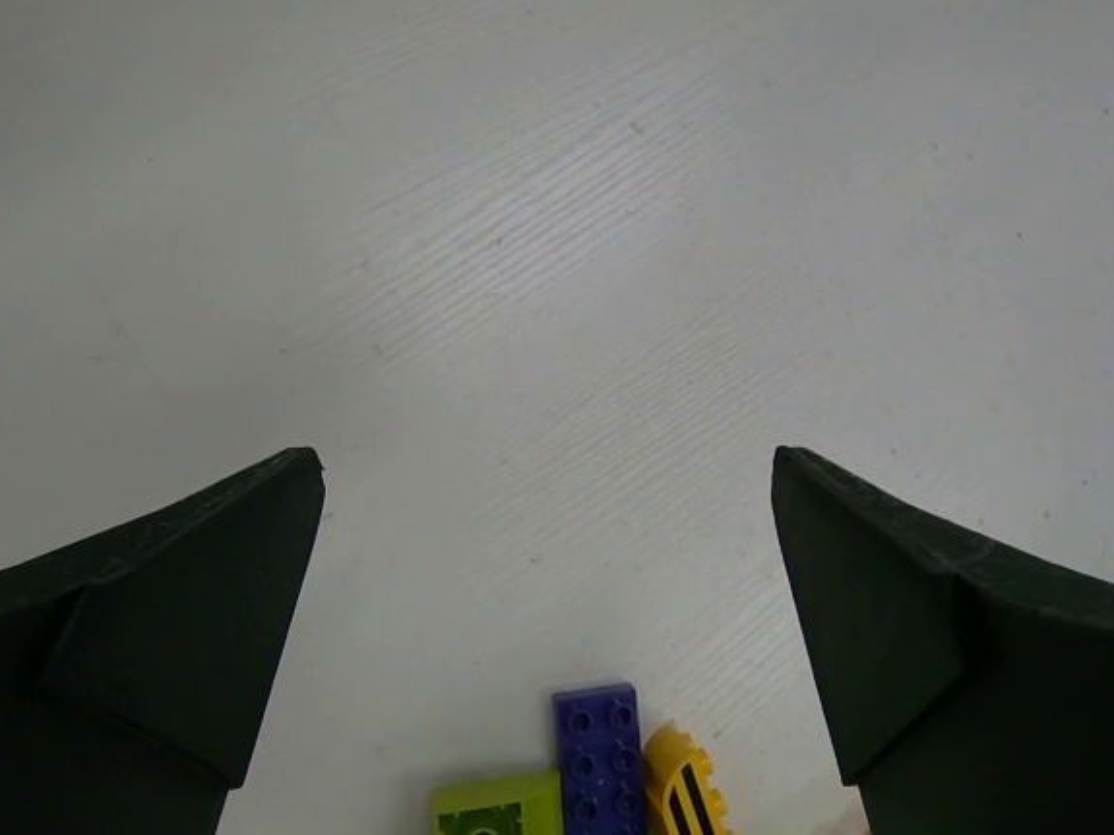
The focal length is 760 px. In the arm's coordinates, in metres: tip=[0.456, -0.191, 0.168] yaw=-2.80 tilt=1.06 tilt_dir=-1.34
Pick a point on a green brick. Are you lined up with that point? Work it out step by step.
Green brick: at (520, 804)
Spot straight below the gripper: (484, 482)
Gap right in the image ≈ 0.012 m
Gap up in the image ≈ -0.113 m
Image right, in the arm's axes = (cos(yaw), sin(yaw)) = (cos(-2.80), sin(-2.80)) = (-0.942, -0.335)
Image up, in the arm's axes = (-sin(yaw), cos(yaw)) = (0.335, -0.942)
Move = gap right · image right + gap up · image up = 0.012 · (-0.942, -0.335) + (-0.113) · (0.335, -0.942) = (-0.049, 0.102) m
Goal = tip + move = (0.456, -0.191) + (-0.049, 0.102) = (0.407, -0.089) m
Length of the move = √((-0.049)² + 0.102²) = 0.113 m
Lined up (within 0.02 m)? 0.113 ≥ 0.02, so no
